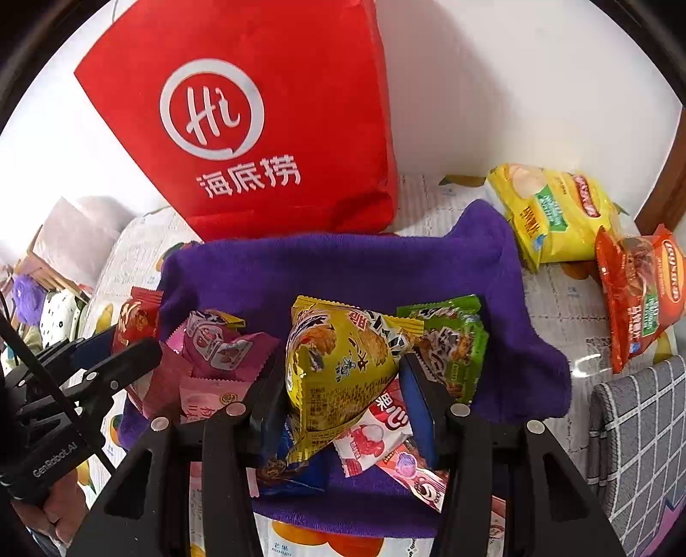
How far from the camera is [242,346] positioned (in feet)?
0.501

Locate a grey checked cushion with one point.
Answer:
[639,449]

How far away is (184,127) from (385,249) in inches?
7.21

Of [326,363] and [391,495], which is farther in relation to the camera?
[391,495]

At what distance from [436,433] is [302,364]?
1.80 inches

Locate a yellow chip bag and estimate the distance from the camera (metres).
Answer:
(553, 209), 0.169 metres

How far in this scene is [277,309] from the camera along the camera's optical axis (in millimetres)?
223

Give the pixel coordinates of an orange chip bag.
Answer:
(639,291)

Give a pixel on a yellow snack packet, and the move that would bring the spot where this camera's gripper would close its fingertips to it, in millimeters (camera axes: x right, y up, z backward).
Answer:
(335, 364), offset (-5, 13, 45)

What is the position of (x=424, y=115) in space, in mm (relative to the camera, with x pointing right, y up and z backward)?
(81, 189, -227)

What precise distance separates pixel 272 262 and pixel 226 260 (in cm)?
4.9

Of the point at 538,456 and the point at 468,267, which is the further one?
the point at 468,267

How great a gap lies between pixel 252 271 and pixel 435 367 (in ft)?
0.582

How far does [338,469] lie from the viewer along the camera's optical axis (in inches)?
6.07

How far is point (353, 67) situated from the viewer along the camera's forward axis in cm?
10.6

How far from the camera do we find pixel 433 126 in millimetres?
238

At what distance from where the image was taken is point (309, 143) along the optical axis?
155 millimetres

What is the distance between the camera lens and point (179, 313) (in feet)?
0.731

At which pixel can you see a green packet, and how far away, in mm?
[454, 342], 139 mm

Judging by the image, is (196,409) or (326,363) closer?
(326,363)

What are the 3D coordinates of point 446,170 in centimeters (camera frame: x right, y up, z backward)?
(12.0, 14.8, -28.2)

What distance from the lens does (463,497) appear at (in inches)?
1.65
